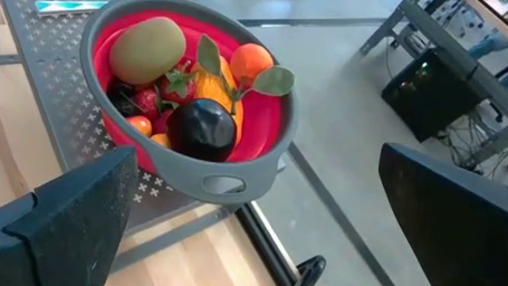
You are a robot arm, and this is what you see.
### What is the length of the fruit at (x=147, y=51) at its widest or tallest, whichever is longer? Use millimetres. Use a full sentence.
The longest visible dimension of the fruit at (x=147, y=51) is 70 mm.

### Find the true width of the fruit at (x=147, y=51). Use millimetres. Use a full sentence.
The fruit at (x=147, y=51) measures 49 mm across.

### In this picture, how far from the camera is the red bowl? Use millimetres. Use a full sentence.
From the viewpoint of this photo, the red bowl is 360 mm away.

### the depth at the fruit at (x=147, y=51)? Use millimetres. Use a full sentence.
Looking through the camera, the fruit at (x=147, y=51) is about 314 mm away.

